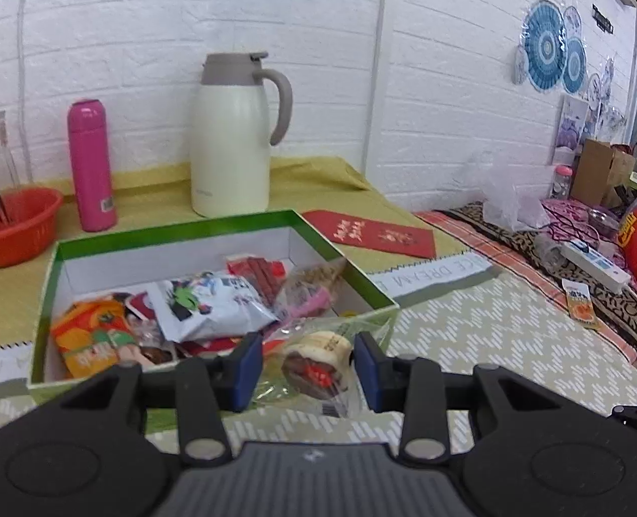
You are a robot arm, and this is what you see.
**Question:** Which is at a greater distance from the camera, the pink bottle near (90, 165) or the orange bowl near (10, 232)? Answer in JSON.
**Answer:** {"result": "pink bottle"}

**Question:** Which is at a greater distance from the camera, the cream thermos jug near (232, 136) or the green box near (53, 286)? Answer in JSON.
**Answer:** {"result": "cream thermos jug"}

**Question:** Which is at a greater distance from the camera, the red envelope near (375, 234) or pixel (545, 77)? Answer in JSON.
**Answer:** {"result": "pixel (545, 77)"}

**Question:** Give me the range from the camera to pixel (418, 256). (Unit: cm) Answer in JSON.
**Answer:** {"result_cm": 51.6}

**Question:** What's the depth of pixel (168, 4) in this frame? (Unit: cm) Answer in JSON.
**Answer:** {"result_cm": 47.0}

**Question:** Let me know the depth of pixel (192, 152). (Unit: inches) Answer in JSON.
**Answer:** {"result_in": 21.9}

